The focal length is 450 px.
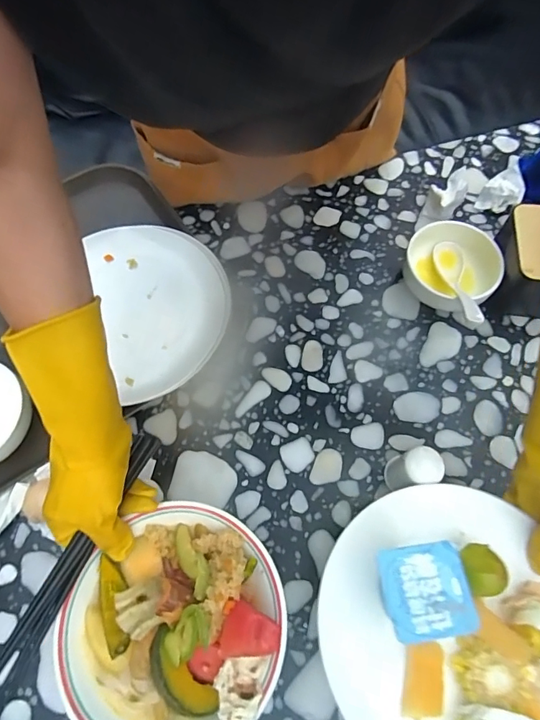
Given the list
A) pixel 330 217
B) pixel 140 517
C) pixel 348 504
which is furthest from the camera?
pixel 330 217

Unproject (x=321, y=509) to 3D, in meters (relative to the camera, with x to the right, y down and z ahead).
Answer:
(0.055, 0.159, 0.485)

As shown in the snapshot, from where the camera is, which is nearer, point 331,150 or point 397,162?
point 331,150

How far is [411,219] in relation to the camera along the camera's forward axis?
25.17 inches

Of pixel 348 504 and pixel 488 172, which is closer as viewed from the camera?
pixel 348 504

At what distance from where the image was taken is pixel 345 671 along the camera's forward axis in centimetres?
36.4

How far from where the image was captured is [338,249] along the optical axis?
0.613 m

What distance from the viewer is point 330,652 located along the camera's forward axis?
366 mm

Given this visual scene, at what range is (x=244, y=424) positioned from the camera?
1.709 ft

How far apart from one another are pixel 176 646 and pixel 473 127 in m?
1.134

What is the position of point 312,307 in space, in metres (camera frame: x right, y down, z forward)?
(0.054, -0.068, 0.582)

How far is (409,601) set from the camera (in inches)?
13.46

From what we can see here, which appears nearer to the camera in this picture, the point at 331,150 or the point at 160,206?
the point at 331,150

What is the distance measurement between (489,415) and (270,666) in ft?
1.147

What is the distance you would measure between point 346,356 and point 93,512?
0.328m

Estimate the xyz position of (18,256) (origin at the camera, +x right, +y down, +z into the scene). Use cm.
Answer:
(-17.3, -7.2, 31.1)

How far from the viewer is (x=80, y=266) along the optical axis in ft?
1.132

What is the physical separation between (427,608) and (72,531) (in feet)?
0.958

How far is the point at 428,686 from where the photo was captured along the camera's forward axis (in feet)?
1.175

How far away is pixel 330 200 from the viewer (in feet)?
2.111

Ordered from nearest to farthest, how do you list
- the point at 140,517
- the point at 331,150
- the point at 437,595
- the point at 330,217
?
the point at 437,595 < the point at 140,517 < the point at 331,150 < the point at 330,217

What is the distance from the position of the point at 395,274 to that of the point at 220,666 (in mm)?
479

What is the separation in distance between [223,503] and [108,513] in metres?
0.144
